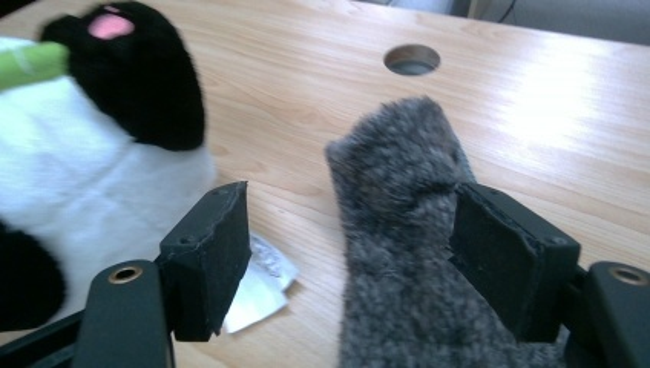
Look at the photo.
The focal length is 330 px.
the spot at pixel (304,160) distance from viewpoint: 0.241 m
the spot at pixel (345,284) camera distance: 0.182 m
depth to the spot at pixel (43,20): 0.442 m
